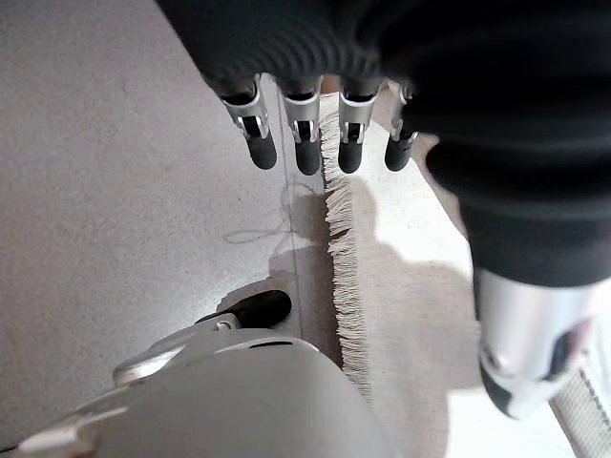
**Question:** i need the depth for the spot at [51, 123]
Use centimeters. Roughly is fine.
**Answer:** Maybe 58 cm.

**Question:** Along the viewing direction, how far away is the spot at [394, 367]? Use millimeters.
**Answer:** I'd say 357 mm.

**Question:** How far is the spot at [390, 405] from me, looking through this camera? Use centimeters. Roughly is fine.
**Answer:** Maybe 36 cm.

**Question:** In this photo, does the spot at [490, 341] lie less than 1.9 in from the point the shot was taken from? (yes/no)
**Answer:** No.

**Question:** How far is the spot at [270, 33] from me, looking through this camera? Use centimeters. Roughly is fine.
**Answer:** 6 cm, roughly.

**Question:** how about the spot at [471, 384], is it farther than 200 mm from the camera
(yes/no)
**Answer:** Yes.

